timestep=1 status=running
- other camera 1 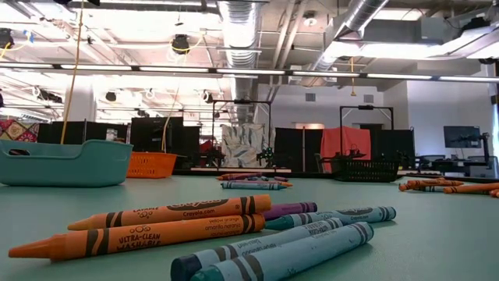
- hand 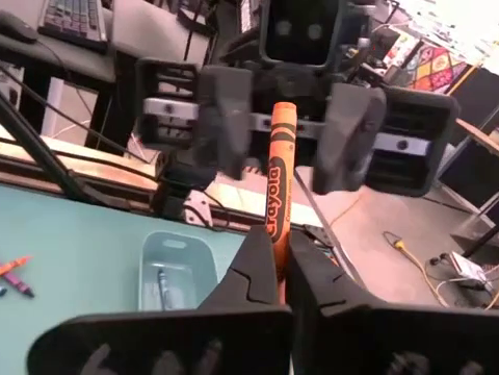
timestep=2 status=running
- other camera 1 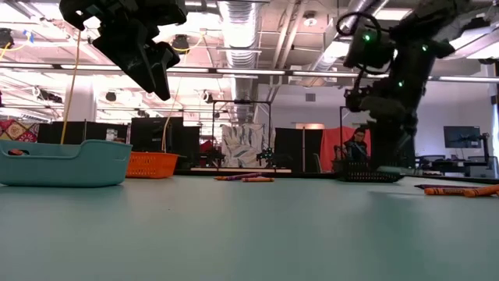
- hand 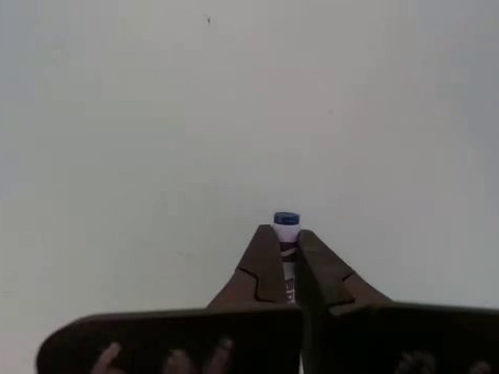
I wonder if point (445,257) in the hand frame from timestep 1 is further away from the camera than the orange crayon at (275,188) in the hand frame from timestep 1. yes
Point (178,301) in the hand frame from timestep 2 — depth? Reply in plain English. I'd estimate 0.145 m.
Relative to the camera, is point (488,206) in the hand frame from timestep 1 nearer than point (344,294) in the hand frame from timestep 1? no
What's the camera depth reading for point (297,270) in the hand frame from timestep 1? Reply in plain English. 0.081 m from the camera.
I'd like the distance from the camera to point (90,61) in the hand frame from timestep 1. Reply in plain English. About 0.794 m.
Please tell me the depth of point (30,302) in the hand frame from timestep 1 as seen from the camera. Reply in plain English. Depth: 0.385 m.
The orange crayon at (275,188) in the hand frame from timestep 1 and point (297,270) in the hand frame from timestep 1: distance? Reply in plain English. ~0.037 m
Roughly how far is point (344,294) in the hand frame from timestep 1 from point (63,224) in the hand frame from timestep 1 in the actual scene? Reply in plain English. 0.511 m or so.
